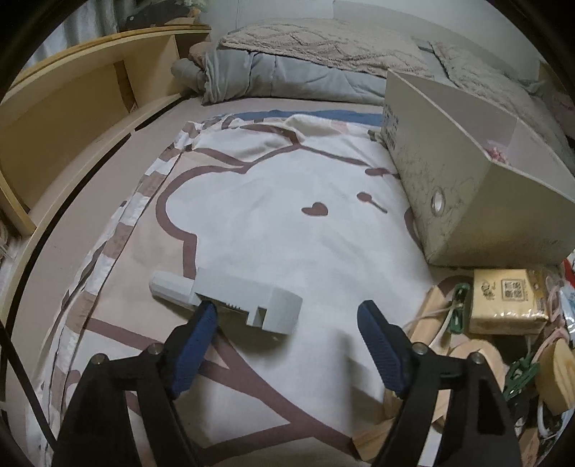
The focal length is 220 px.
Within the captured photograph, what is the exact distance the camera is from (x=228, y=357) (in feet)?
0.41

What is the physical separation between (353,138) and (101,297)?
1.201 ft

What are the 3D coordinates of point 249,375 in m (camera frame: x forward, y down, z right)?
(0.117, 0.079, -0.022)

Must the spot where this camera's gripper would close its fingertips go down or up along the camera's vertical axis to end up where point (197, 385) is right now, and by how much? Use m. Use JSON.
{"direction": "down", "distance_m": 0.051}

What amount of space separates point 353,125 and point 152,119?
0.55 m

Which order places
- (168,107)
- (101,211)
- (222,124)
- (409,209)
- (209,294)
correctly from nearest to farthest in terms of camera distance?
1. (209,294)
2. (409,209)
3. (101,211)
4. (222,124)
5. (168,107)

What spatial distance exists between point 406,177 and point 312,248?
15.0 centimetres

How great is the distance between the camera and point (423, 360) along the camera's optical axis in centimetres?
6.2

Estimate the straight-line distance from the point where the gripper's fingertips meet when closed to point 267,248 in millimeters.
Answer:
59

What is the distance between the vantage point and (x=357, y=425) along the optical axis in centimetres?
9.5

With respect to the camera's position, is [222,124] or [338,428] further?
[222,124]

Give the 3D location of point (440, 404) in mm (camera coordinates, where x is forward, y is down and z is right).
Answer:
(77, 90, 88)

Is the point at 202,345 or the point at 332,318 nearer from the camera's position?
the point at 202,345

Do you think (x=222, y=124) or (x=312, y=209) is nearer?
(x=312, y=209)

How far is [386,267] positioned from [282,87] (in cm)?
54.8

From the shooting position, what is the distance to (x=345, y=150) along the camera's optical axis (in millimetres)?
279

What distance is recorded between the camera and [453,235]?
0.436ft

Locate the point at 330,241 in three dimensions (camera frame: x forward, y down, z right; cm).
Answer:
(18.5, -0.4, 3.8)

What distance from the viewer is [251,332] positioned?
13.6 cm

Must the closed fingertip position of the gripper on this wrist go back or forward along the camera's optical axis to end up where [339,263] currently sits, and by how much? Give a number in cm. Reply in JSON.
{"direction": "forward", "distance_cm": 4.1}

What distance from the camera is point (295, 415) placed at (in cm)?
10.2

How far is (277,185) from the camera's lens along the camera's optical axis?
232mm

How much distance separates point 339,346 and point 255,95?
0.64 metres

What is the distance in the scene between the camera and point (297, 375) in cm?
11.9

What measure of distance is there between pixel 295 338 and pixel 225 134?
10.77 inches

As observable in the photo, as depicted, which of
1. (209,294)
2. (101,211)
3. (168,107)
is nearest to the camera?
(209,294)

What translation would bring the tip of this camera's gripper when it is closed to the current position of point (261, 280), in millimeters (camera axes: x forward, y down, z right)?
(28, -10, -17)
